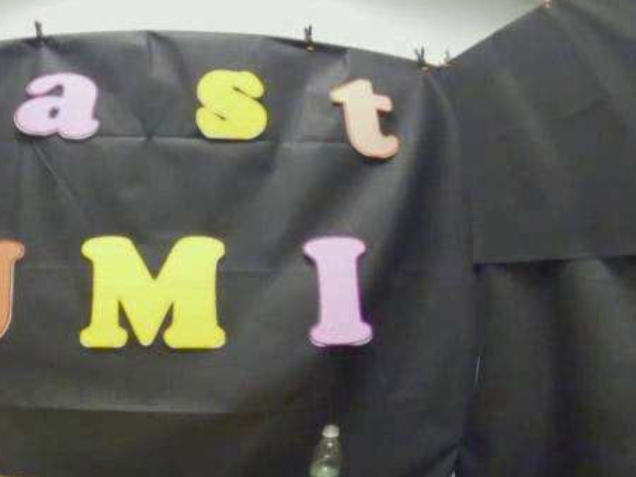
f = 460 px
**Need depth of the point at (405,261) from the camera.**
130.2 cm

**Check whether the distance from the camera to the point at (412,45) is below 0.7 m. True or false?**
false

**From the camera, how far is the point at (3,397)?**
82.9 cm

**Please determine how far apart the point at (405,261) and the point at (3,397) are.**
116.8 cm

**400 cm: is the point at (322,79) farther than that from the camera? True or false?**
false

